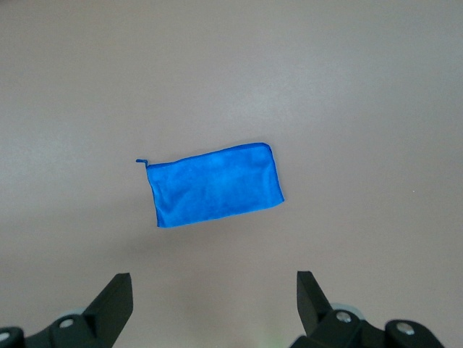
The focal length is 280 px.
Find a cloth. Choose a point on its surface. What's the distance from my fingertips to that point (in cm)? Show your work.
Where the fingertips would meet: pixel (214, 277), depth: about 16.4 cm
Cloth: pixel (224, 183), depth: about 62.9 cm
Ahead = object depth - fingertip depth = 62.9 - 16.4 = 46.5 cm
Right of the fingertips: about -0.8 cm
Down from the fingertips: about -4.2 cm
Total distance = sqrt(ahead^2 + right^2 + down^2) = sqrt(46.5^2 + (-0.8)^2 + (-4.2)^2) = 46.7 cm
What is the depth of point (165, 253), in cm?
65.6
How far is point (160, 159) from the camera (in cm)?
62.7
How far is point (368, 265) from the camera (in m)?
0.649
